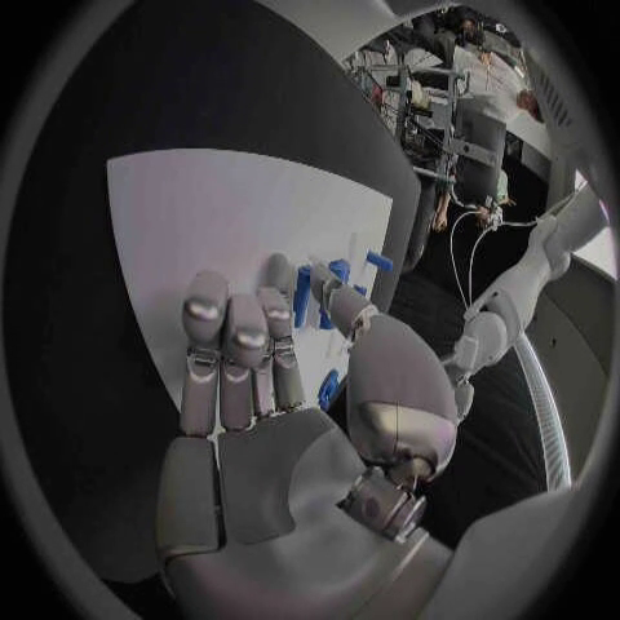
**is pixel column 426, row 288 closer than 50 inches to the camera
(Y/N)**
N

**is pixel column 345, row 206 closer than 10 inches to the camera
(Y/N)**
Y

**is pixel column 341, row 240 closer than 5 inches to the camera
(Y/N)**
N

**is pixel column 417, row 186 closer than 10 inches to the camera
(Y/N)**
N

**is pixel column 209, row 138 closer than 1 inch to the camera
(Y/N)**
N

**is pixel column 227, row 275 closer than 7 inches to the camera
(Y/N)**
Y

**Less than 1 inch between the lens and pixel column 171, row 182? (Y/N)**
N

